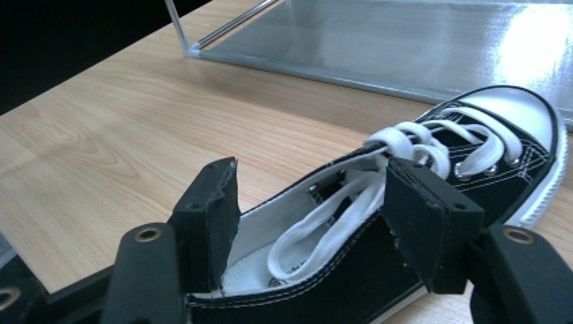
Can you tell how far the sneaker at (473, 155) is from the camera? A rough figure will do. 15 centimeters
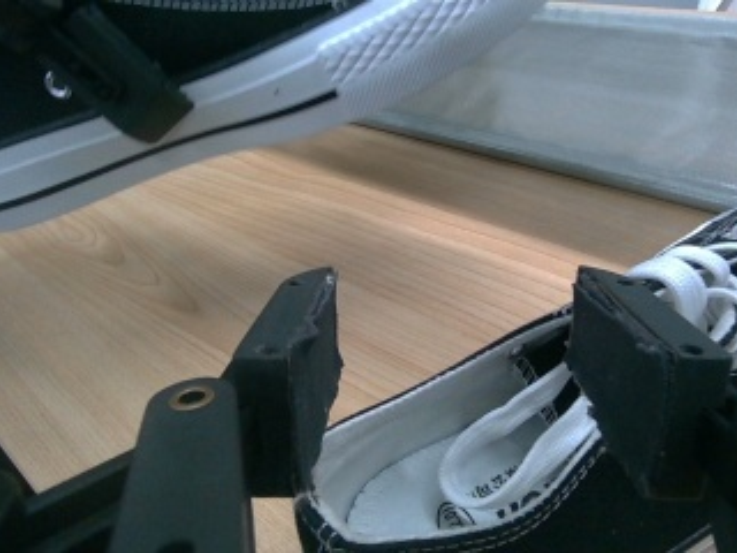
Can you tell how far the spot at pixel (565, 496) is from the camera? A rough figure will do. 11 centimeters
